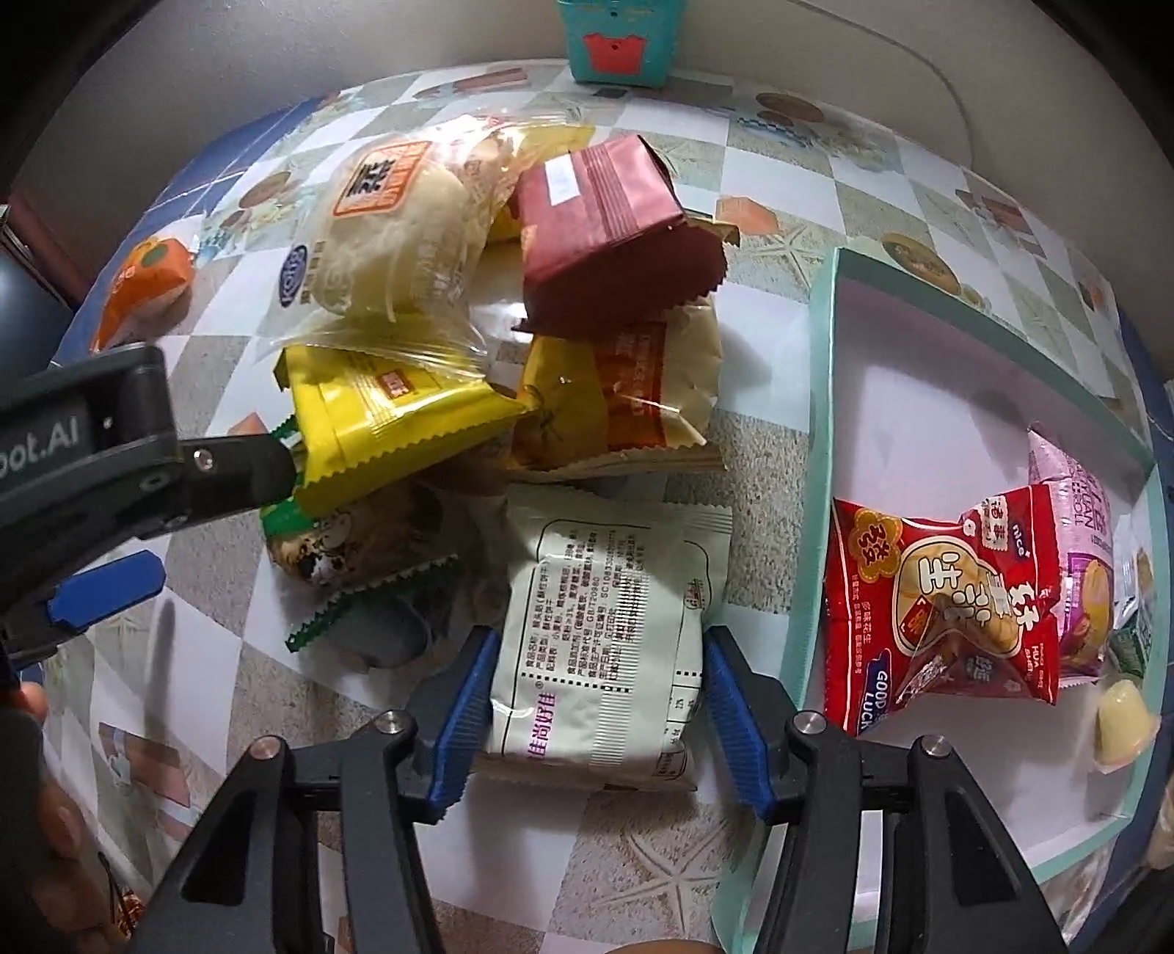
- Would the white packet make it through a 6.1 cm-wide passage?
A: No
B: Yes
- B: Yes
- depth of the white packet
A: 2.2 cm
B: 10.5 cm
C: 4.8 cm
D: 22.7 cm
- B: 10.5 cm
